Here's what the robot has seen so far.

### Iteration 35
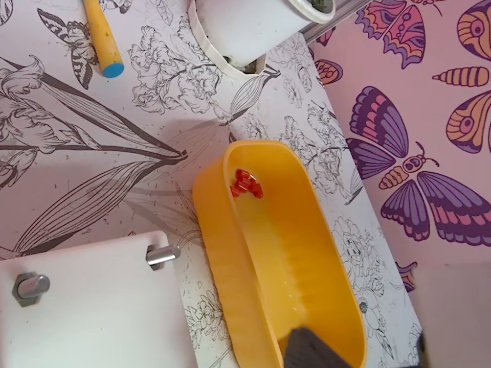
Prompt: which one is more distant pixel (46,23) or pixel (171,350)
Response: The farther one is pixel (46,23).

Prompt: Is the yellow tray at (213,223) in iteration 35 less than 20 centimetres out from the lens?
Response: no


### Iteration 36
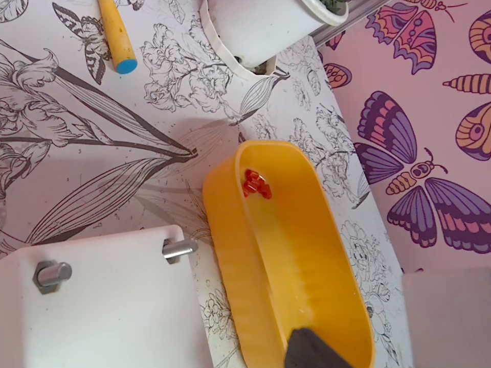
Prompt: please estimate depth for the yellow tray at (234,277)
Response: 37.6 centimetres or so.

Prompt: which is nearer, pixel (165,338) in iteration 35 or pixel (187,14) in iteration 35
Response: Pixel (165,338) in iteration 35.


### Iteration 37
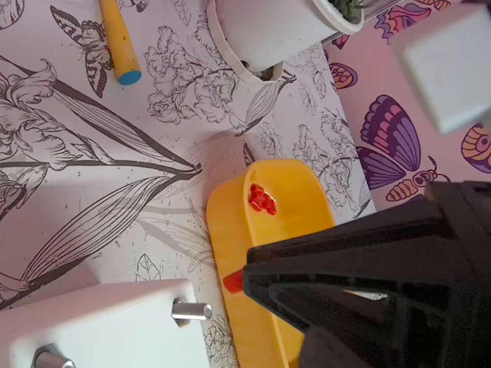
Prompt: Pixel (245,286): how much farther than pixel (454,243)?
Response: 2.8 centimetres more distance.

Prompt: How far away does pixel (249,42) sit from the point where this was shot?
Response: Estimated at 48.8 centimetres.

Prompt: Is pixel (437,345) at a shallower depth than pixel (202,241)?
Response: yes


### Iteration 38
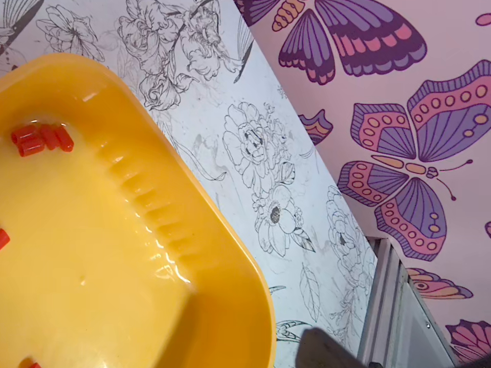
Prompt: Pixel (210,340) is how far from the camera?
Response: Maybe 28.7 centimetres.

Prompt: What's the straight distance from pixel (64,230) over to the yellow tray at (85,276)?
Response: Close to 3.4 centimetres.

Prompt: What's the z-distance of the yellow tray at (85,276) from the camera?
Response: Estimated at 22.6 centimetres.

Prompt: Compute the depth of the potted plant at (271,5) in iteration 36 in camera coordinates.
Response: Approximately 47.0 centimetres.

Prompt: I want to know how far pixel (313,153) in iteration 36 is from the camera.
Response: Somewhere near 65.9 centimetres.


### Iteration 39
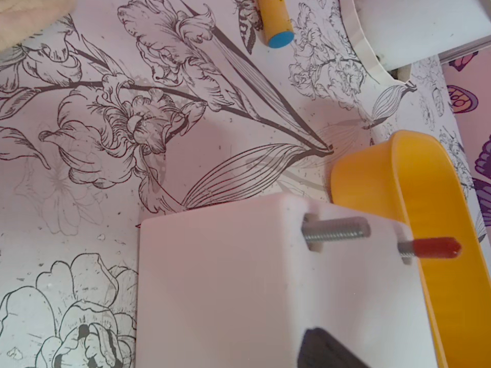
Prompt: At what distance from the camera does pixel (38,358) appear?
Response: Estimated at 15.8 centimetres.

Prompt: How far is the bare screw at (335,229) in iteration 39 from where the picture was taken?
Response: About 14.6 centimetres from the camera.

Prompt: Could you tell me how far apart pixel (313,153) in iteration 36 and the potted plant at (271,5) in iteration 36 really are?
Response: That's roughly 26.4 centimetres.

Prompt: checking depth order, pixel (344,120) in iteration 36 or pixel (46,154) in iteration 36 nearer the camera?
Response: Closer: pixel (46,154) in iteration 36

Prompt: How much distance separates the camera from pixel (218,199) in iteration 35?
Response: It's roughly 36.7 centimetres from the lens.

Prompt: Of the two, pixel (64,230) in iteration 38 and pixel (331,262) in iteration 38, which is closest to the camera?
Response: Going with pixel (64,230) in iteration 38.

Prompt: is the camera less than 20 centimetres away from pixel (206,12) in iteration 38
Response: no

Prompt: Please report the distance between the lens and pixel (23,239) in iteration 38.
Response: Its depth is about 19.4 centimetres.

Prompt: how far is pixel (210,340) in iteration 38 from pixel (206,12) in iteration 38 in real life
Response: I get 35.8 centimetres.

